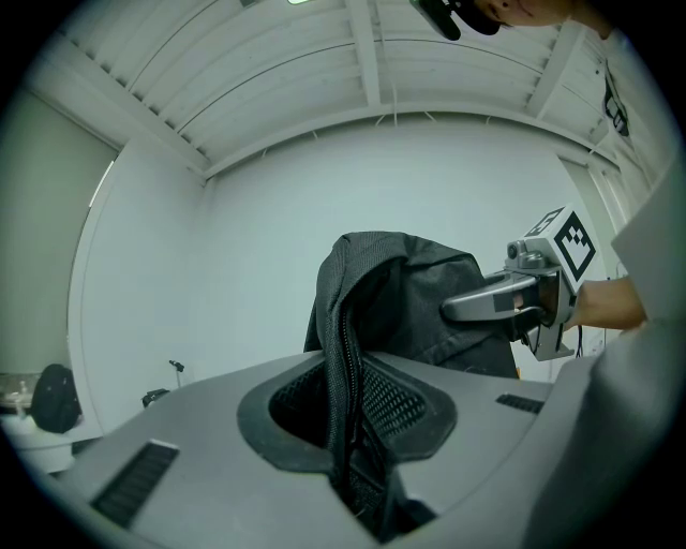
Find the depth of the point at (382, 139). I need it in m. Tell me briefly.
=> Depth: 1.29 metres.
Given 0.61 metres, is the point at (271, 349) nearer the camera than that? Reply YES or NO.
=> NO
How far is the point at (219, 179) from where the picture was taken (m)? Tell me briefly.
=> I'd say 1.68 metres.
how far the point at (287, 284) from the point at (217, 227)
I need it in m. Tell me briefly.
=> Estimated: 1.15 metres.
